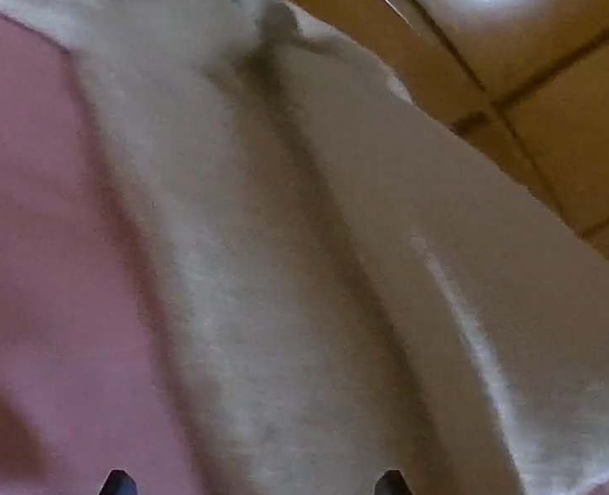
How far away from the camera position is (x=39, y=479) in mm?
101

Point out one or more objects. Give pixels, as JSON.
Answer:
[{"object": "white fuzzy knit garment", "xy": [274, 266]}]

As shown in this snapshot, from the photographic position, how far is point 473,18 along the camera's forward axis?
1.415 feet

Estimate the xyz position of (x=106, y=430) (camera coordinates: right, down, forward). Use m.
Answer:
(-0.051, 0.046, 0.121)

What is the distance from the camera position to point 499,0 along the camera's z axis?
417 millimetres

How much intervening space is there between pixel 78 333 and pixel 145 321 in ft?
0.078

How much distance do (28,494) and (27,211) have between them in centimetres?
8.4

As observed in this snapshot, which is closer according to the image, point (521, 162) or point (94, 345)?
point (94, 345)

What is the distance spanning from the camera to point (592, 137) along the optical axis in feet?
1.872

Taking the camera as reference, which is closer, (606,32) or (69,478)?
(69,478)

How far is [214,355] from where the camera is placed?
152 mm

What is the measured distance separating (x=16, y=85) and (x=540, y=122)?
537mm

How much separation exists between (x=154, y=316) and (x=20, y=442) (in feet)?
0.195

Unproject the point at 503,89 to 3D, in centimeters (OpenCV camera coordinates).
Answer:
(20.7, -17.3, 49.9)

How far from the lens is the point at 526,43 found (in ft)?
1.500

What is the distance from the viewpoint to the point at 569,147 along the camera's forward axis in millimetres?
579

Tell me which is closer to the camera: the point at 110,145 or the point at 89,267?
the point at 89,267

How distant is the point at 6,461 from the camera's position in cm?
9.8
